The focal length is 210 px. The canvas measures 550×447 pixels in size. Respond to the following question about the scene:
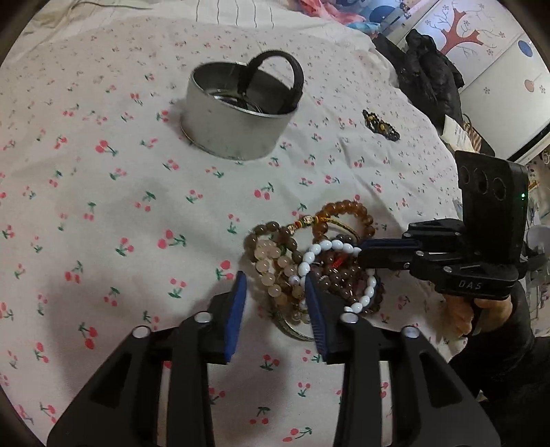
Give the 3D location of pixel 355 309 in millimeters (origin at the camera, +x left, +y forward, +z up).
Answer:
(-60, 138, -63)

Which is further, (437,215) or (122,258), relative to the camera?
(437,215)

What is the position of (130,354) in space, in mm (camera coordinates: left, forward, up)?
(50, 51, -46)

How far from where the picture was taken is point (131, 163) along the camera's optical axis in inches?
4.78

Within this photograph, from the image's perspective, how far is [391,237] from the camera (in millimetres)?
210

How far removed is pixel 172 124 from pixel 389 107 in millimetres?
518

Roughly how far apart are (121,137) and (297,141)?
0.552ft

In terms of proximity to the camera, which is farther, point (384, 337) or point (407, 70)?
point (407, 70)

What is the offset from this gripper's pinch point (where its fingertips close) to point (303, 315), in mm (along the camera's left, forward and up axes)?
(-21, 5, -27)

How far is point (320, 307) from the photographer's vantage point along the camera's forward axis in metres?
0.087

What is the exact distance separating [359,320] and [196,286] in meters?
0.093

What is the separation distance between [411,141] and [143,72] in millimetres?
528

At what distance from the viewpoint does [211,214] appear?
138 mm

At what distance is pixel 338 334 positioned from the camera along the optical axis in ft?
0.231

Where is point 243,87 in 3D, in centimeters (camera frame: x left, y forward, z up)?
(3.1, 18.5, 14.2)

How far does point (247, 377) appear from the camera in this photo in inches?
3.94

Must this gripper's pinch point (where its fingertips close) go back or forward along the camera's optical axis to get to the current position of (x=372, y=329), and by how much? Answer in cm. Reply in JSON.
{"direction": "back", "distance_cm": 6.3}

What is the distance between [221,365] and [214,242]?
78 millimetres

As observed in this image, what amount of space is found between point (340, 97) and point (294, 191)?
26.0 cm

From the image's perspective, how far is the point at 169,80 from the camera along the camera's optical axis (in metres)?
0.180

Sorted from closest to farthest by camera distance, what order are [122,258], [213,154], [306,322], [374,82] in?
[122,258]
[306,322]
[213,154]
[374,82]

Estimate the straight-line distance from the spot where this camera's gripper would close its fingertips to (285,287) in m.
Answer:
0.013

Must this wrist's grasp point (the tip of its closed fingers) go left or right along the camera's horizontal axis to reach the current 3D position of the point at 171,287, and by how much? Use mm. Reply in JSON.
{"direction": "left", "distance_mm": 61}

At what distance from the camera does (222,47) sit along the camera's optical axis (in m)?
0.253

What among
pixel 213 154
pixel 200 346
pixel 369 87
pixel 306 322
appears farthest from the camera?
pixel 369 87

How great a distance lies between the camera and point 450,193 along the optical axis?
38.5 centimetres

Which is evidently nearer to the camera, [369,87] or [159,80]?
[159,80]
